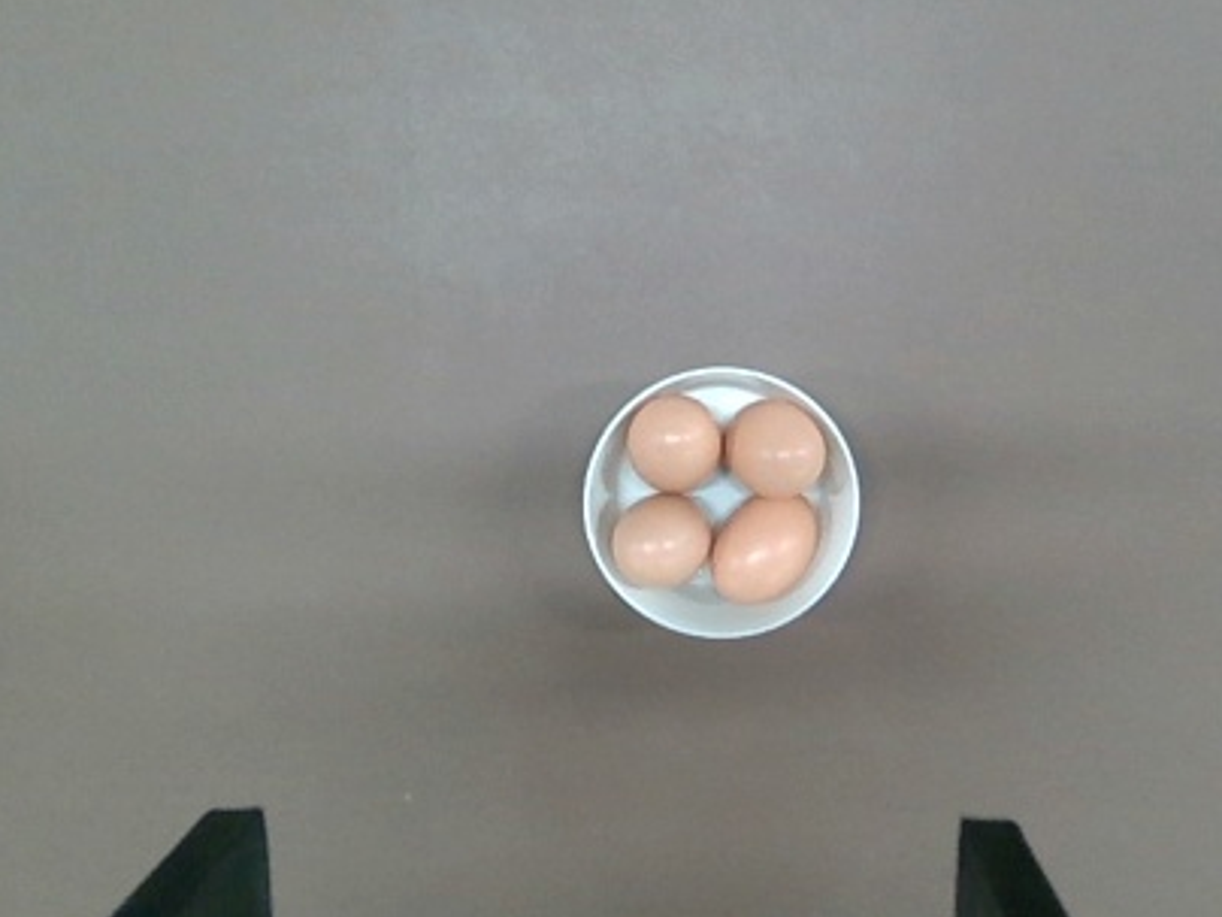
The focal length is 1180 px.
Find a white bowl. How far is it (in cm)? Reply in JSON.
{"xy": [697, 609], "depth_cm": 52.3}
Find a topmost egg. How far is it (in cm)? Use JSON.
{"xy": [676, 434], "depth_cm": 49.8}
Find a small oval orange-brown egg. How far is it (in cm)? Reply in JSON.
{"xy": [763, 549], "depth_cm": 51.0}
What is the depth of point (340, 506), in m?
0.553
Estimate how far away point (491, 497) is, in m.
0.554
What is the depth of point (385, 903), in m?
0.580
